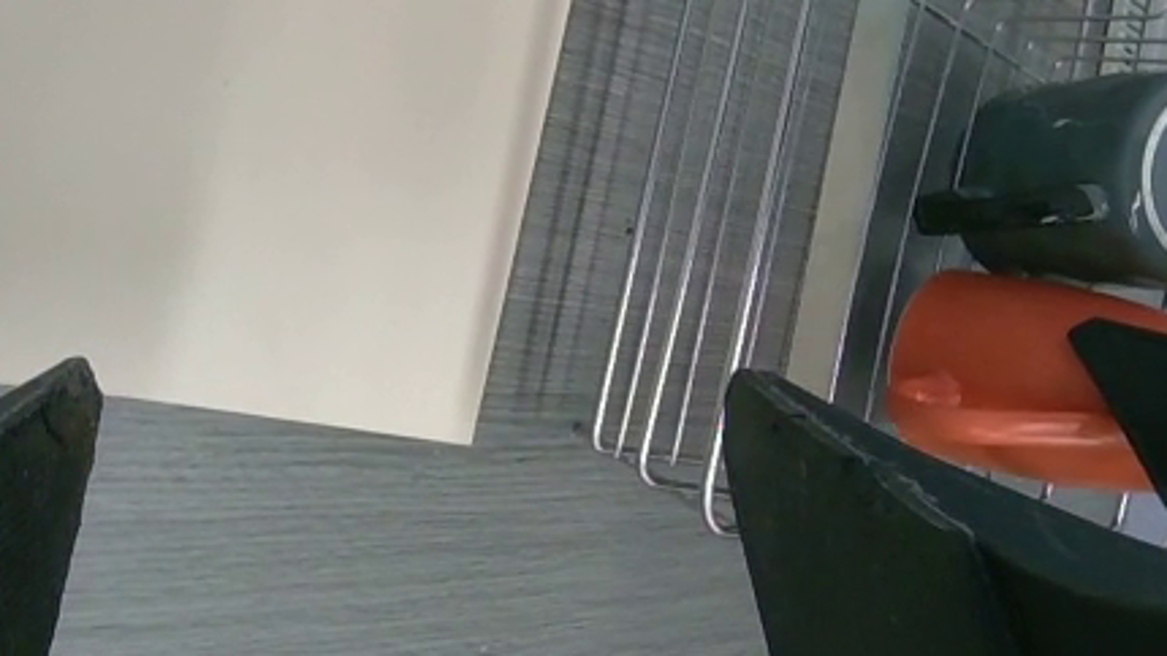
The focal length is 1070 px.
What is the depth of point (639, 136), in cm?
37.2
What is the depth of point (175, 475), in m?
0.281
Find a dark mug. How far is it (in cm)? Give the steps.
Location: (1122, 180)
Edges: (1101, 77), (1101, 280)
Size in the image = 280 - 77 = 203 px
Real size ≈ 7.9 cm
Distance = focal length × real size / size in the image = 1070 × 7.9 / 203 = 41.6 cm
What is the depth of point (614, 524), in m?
0.388
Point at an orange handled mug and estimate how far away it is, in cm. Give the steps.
Location: (994, 391)
Edges: (1030, 475), (1071, 288)
Size in the image = √((1071 - 1030)² + (475 - 288)²) = 191 px
Real size ≈ 7.6 cm
Distance = focal length × real size / size in the image = 1070 × 7.6 / 191 = 42.6 cm
